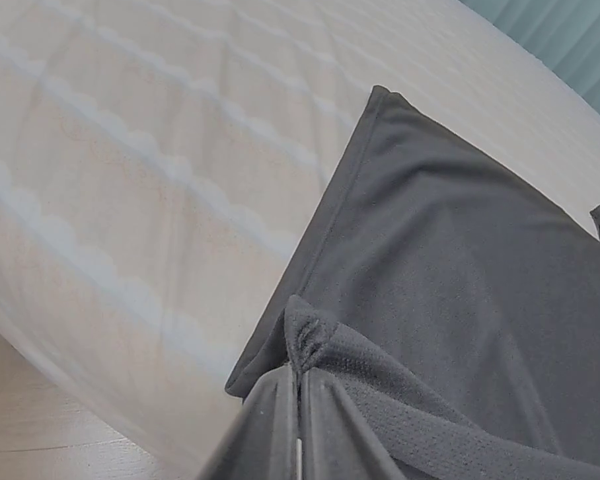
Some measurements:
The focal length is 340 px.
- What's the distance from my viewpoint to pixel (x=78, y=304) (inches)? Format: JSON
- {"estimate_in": 6.2}
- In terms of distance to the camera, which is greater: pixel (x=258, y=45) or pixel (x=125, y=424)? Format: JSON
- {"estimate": "pixel (x=258, y=45)"}
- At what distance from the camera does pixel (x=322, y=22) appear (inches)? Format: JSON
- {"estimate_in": 15.8}
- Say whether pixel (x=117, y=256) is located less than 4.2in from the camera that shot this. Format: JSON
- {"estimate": false}
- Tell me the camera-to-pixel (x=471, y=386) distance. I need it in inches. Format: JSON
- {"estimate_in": 8.0}
